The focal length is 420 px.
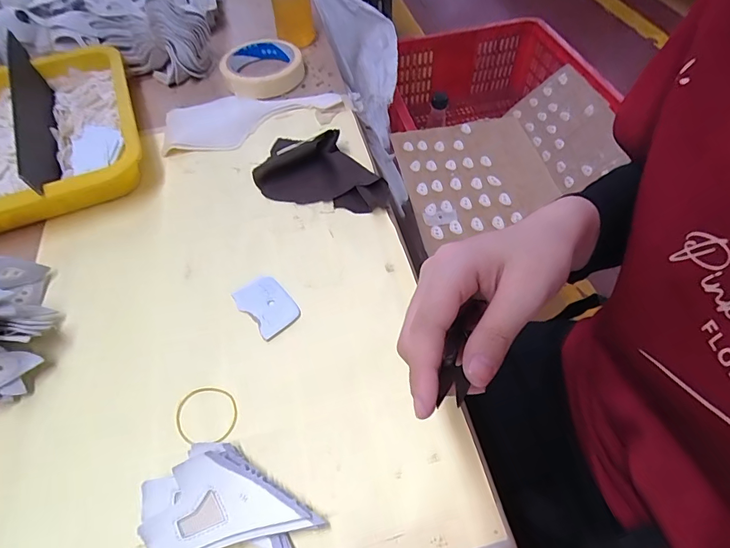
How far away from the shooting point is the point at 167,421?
0.28 meters

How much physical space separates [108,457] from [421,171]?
58.9 centimetres

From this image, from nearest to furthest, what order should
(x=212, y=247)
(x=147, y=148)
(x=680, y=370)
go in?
(x=680, y=370), (x=212, y=247), (x=147, y=148)

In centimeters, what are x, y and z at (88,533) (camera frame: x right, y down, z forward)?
(-16.6, 15.6, 25.0)

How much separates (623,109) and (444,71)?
2.563 ft

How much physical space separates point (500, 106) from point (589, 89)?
0.894 feet

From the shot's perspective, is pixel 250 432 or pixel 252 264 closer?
pixel 250 432

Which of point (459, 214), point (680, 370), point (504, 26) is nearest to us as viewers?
point (680, 370)

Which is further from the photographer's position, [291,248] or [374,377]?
[291,248]

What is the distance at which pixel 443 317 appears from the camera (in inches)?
8.04

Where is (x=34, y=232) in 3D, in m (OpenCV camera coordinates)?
(-0.307, -0.039, 0.387)

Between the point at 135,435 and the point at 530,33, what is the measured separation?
46.10 inches

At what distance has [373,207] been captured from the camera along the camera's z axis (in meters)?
0.38

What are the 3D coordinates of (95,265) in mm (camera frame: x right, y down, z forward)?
(-229, -7, 354)

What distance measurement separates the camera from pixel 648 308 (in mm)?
272

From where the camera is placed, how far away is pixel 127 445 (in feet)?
0.91

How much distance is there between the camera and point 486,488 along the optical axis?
0.26 metres

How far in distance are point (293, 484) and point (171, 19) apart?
50.0 centimetres

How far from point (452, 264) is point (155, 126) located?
409 millimetres

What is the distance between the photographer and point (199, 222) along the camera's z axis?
37.8 cm

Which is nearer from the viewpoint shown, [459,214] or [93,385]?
[93,385]

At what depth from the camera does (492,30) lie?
40.34 inches

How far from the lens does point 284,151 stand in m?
0.42
